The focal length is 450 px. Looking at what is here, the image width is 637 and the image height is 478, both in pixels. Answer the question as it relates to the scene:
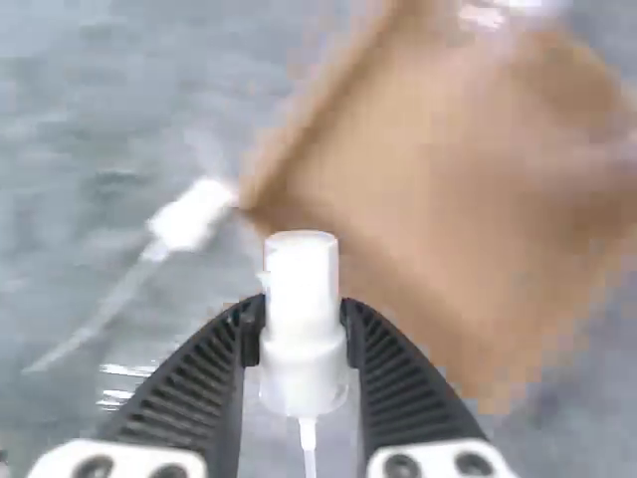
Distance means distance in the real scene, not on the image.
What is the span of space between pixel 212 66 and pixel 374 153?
100 mm

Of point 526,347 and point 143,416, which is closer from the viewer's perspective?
point 143,416

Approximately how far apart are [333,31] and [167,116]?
100mm

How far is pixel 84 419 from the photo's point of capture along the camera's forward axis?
0.257m

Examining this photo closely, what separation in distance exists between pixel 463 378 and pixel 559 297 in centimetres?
7.3

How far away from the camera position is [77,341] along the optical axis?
25.3 cm

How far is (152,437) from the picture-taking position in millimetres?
82

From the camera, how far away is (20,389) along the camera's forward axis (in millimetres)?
255

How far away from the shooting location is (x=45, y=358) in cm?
25.3

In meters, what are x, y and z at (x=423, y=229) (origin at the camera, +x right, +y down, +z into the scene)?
(0.055, -0.006, 0.256)

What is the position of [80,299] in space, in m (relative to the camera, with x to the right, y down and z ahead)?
(-0.137, 0.033, 0.250)

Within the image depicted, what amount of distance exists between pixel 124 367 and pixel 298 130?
0.165m

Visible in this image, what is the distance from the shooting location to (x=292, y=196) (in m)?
0.255

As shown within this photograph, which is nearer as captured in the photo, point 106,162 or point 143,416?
point 143,416

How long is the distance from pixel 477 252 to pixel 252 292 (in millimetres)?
129

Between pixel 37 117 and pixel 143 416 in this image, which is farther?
pixel 37 117

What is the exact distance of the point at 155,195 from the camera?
0.806 ft

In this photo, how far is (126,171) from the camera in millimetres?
244

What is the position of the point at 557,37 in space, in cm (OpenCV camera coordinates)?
(12.7, -11.2, 24.9)

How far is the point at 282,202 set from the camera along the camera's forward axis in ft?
0.836

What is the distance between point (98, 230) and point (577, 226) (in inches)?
10.53
